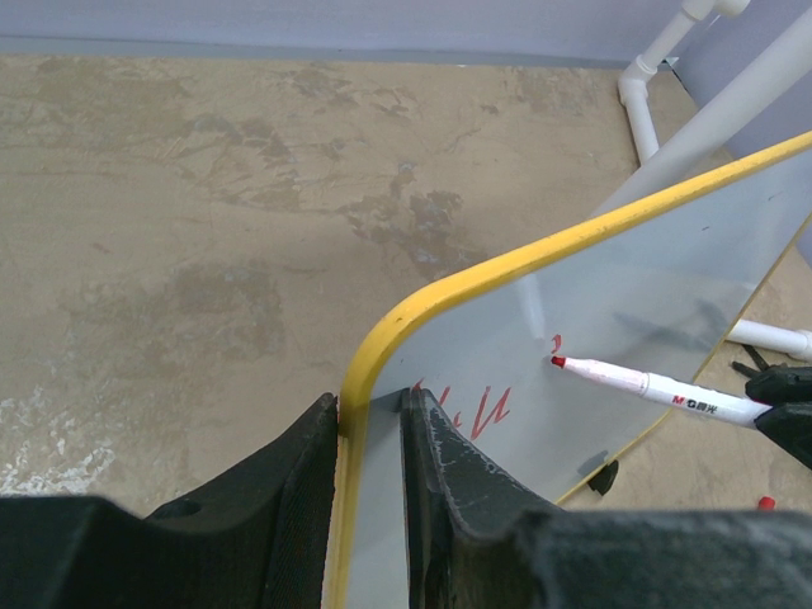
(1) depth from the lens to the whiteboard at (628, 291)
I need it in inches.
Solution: The whiteboard sits about 8.5 inches away.
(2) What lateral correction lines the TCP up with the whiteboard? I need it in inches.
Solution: That's 3.8 inches right.
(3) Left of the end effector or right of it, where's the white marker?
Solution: I'm going with right.
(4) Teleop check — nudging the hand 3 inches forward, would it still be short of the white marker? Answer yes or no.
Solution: No
